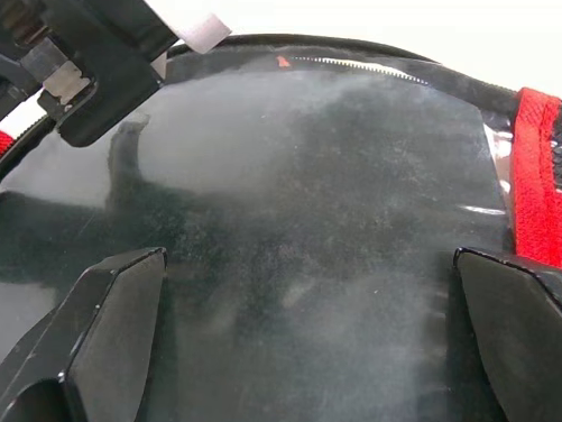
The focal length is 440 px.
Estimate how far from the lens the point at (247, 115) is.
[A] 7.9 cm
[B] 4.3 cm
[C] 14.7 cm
[C]

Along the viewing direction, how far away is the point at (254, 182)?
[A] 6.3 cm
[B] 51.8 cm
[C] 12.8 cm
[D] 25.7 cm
[C]

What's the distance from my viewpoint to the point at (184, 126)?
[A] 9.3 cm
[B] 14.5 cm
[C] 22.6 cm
[B]

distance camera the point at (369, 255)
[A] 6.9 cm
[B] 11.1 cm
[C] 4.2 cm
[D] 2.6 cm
[B]

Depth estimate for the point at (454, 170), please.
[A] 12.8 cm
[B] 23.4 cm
[A]

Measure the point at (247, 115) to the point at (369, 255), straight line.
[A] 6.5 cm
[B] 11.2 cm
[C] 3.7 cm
[A]

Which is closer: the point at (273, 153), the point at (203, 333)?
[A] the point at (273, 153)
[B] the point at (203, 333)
[B]

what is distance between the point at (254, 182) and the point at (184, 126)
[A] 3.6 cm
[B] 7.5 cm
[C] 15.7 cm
[A]

